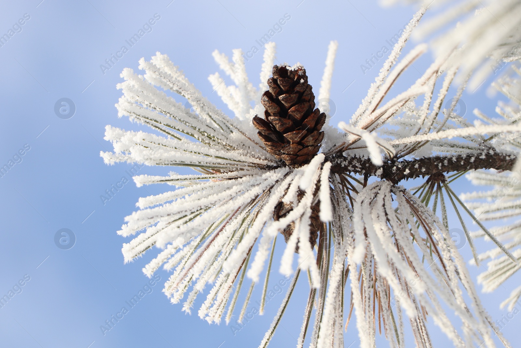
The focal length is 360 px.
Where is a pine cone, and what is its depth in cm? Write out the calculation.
Location: (290, 117)
Edge pixels: (283, 65), (296, 165)
Size in the image = √((296 - 283)² + (165 - 65)²) = 101 px
True size ≈ 4.8 cm
Depth = focal length × true size / size in the image = 360 × 4.8 / 101 = 17.1 cm
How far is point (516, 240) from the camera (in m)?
0.25
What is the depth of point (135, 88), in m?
0.17
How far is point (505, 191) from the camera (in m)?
0.24
